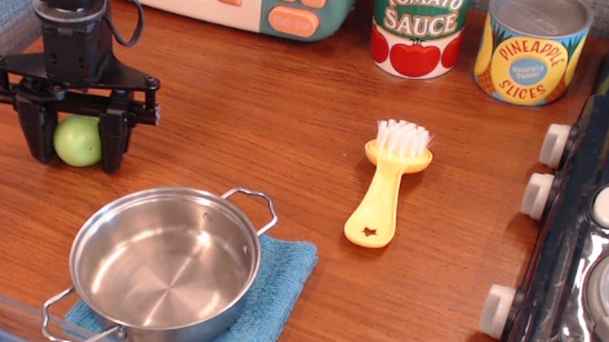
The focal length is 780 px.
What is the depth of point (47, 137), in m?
0.503
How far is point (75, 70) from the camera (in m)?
0.458
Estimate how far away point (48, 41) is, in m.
0.448
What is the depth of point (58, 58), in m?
0.454
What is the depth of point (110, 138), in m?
0.483
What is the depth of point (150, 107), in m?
0.479
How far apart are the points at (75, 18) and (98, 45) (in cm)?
3.6
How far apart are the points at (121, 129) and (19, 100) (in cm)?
6.3
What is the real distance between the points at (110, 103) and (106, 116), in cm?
1.1
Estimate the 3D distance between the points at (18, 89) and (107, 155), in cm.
6.6
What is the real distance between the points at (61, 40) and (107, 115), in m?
0.052
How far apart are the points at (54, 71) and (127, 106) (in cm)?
4.6
